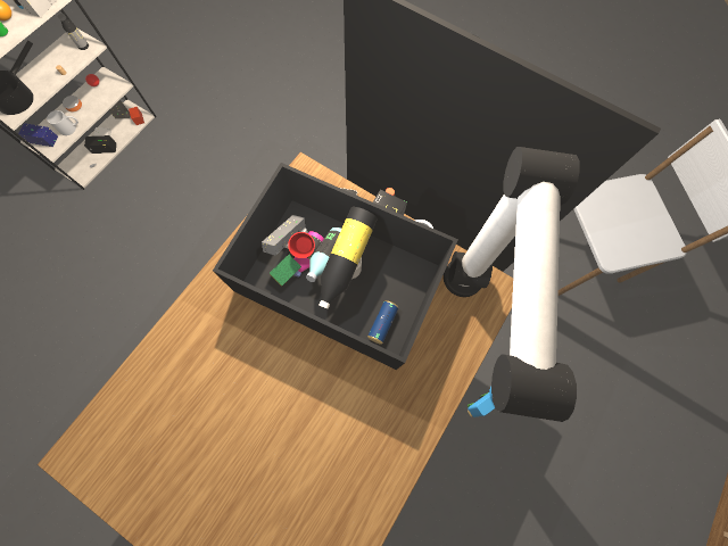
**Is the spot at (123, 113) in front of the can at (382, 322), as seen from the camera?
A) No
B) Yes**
A)

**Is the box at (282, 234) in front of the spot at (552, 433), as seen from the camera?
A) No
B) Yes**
B)

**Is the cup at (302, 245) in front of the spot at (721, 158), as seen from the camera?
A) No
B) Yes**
B)

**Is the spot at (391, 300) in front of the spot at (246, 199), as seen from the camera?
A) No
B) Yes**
B)

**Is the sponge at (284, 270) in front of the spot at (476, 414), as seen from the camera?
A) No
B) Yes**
A)

